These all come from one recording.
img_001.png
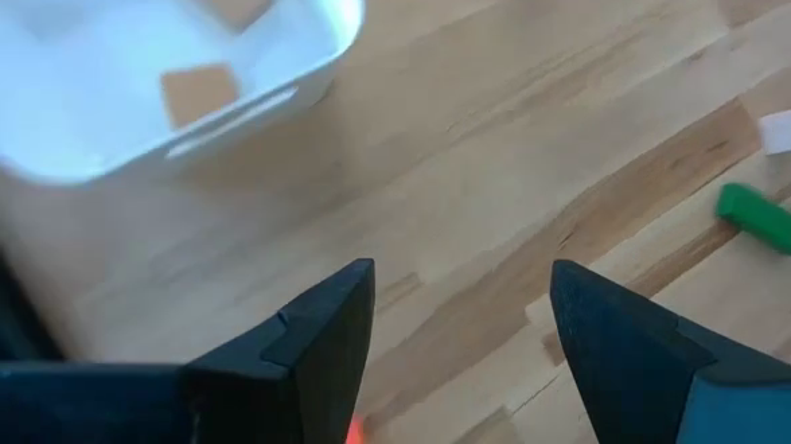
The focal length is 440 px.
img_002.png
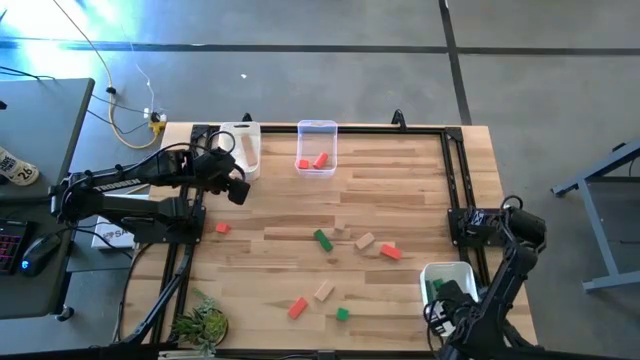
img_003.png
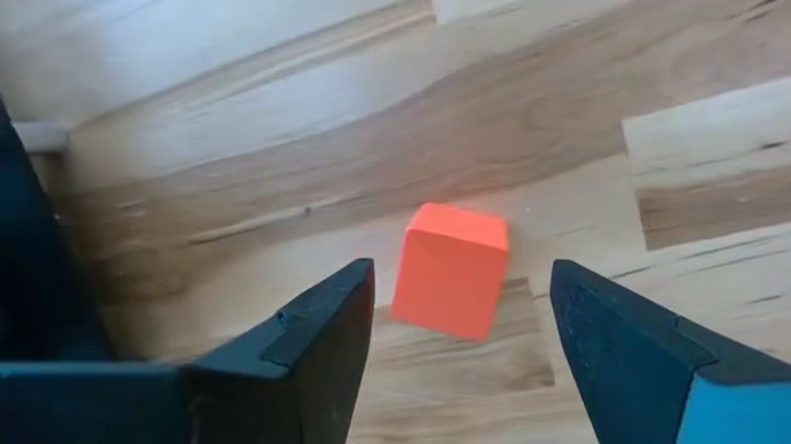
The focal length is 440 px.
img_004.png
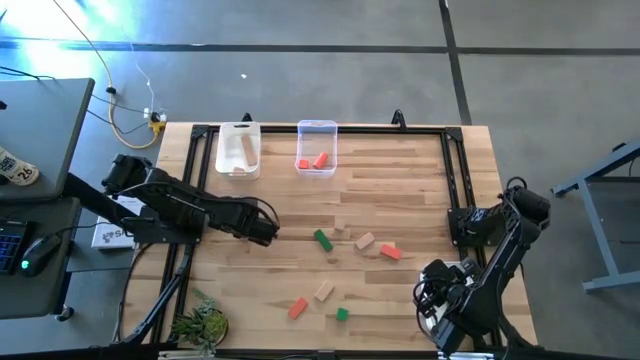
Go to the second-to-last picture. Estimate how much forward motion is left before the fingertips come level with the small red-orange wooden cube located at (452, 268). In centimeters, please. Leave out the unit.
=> 1.4
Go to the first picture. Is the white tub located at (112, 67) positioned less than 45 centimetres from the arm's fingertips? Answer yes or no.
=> yes
